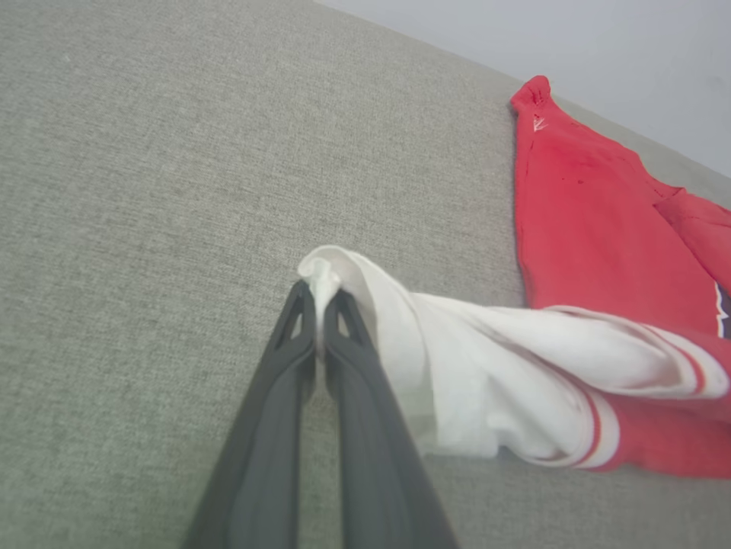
1. i need the depth for point <577, 218>
23.2 cm
2. Please compute the straight-line distance between point <323, 135> and point <577, 218>.
15.9 cm
3. i need the depth for point <694, 321>
21.2 cm
4. Which one is deeper in the image, point <707, 252> or point <158, 65>?
Point <707, 252>
5. How far is point <237, 127> from where the picture was taken?
18.5 cm
6. What's the spatial distance between point <158, 65> and point <707, 252>?
34.8 cm
7. depth from camera for point <28, 36>
17.4 cm
8. Depth of point <323, 135> from the viewer?
20.5 cm
